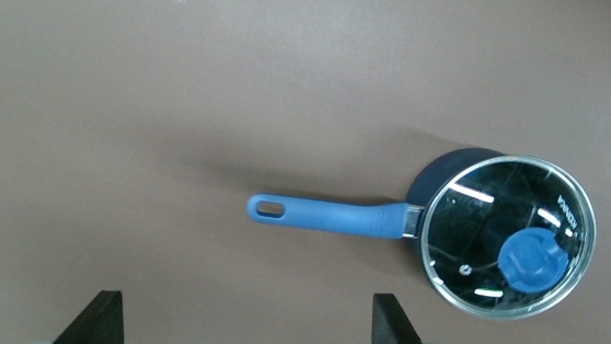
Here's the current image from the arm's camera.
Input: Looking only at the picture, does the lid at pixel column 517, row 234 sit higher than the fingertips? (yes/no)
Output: Yes.
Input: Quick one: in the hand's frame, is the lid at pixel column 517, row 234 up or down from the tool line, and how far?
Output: 40 millimetres down.
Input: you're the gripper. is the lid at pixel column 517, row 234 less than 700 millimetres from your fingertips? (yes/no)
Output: Yes.
